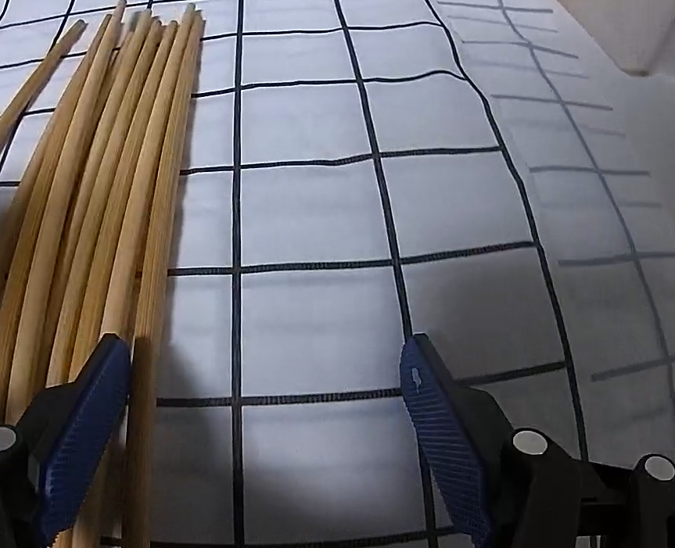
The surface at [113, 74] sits 17.0 cm from the camera.
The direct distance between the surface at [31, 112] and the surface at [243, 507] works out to 17.1 cm.
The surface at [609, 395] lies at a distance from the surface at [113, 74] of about 21.6 cm.
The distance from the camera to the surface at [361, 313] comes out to 13.4 cm.
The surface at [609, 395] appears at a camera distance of 12.6 cm.
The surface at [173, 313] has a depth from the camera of 12.9 cm.
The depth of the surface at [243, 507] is 10.7 cm.
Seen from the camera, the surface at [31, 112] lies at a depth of 16.1 cm.
